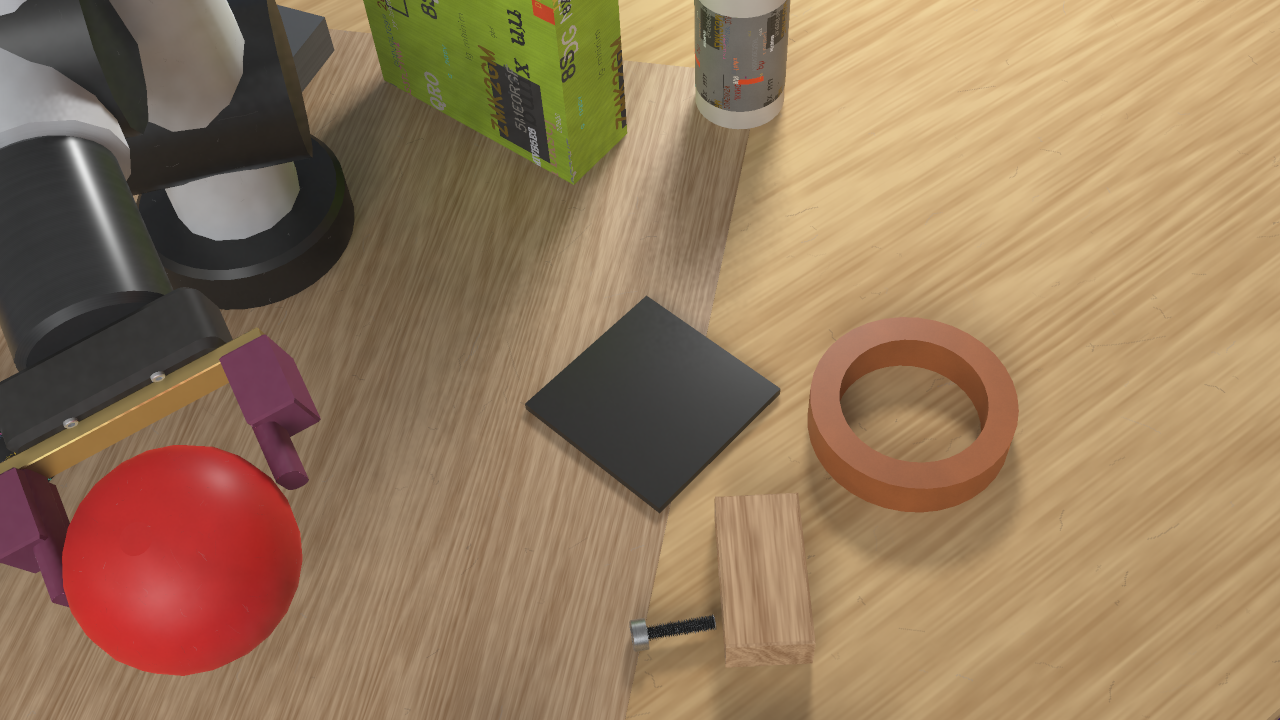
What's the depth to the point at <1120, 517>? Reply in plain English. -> That's 68.3 cm.
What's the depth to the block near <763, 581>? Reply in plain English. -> That's 64.3 cm.
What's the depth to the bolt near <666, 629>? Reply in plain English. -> That's 64.7 cm.
